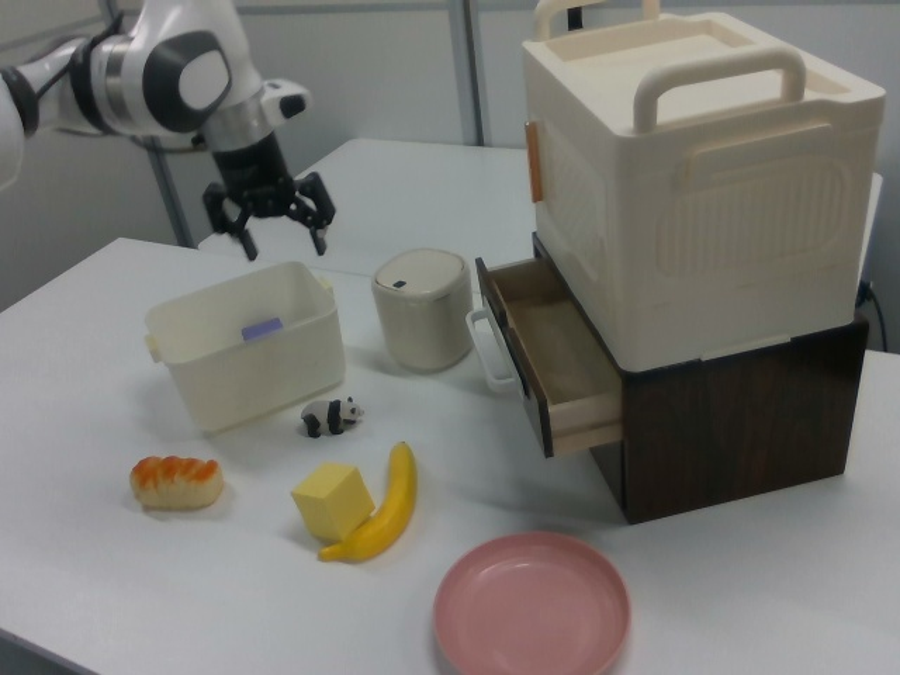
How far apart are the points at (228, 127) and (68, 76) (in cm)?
16.1
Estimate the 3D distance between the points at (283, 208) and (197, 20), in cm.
23.7
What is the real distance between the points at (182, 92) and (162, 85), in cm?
1.9
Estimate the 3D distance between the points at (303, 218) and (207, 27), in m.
0.247
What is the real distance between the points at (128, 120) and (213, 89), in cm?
8.5
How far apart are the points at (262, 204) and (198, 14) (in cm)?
23.7
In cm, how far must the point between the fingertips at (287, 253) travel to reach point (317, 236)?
5.6
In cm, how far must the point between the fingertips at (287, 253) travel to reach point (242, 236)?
5.8
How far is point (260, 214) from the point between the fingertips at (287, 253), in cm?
6.9
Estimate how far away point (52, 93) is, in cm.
82.3
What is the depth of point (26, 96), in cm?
79.1
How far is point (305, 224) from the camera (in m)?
1.019
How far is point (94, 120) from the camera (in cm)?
83.6
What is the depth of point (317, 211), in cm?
100.5
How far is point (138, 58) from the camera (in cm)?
78.9
